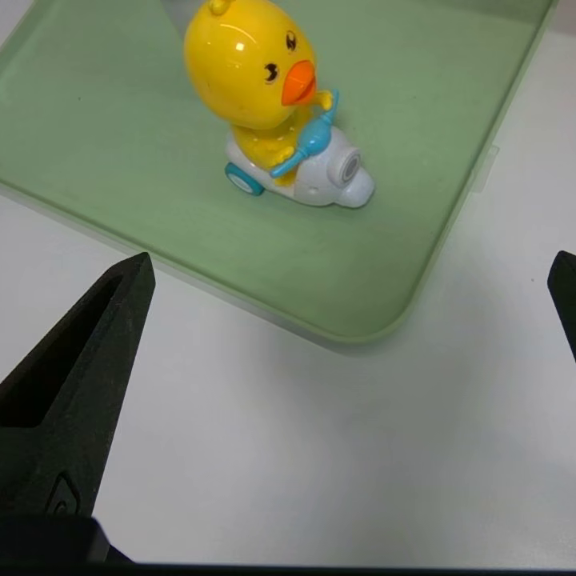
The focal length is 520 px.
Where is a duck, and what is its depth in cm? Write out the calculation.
Position in the image: (249, 53)
Endpoints: (210, 109), (303, 34)
Size in the image = √((303 - 210)² + (109 - 34)²) = 119 px
Actual size ≈ 5.1 cm
Distance = focal length × actual size / size in the image = 520 × 5.1 / 119 = 22.3 cm
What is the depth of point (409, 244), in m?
0.279
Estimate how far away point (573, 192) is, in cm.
26.9
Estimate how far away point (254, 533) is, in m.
0.252
